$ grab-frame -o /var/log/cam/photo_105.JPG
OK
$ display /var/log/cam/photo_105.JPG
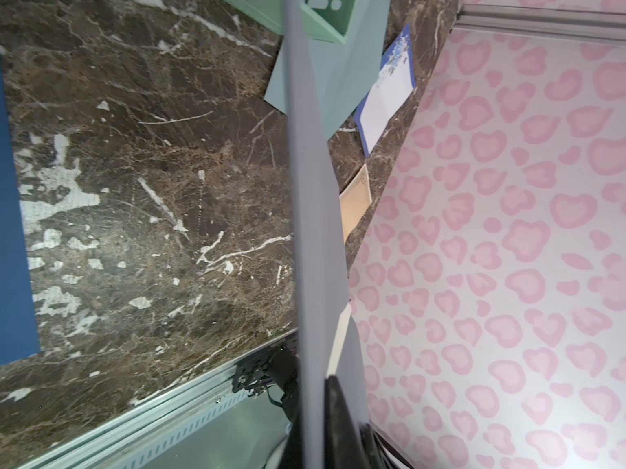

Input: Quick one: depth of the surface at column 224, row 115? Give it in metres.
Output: Around 0.282 meters.
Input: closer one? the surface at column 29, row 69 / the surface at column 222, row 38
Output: The surface at column 29, row 69.
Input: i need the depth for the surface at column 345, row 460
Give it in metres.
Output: Around 0.061 meters.
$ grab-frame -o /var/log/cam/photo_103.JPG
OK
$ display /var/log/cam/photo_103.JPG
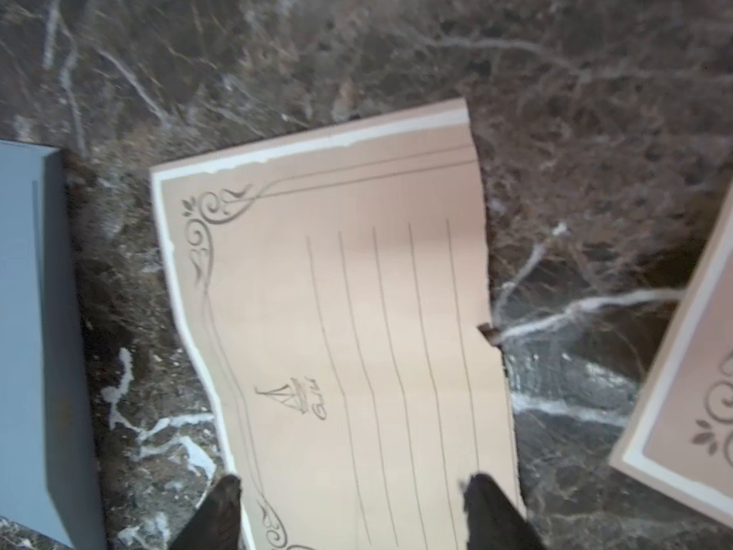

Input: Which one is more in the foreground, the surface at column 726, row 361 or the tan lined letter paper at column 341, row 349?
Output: The surface at column 726, row 361.
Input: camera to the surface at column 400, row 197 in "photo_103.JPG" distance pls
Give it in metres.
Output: Around 0.139 meters.
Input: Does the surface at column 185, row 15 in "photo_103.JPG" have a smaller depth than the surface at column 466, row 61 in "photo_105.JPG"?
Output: Yes.
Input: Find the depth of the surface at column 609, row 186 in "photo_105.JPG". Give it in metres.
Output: Around 0.493 meters.
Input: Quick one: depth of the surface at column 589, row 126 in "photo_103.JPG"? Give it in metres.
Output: Around 0.121 meters.
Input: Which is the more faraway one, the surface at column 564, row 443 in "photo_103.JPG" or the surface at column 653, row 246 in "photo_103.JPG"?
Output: The surface at column 564, row 443 in "photo_103.JPG".
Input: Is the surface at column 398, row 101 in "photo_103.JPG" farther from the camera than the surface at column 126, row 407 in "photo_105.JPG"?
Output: No.
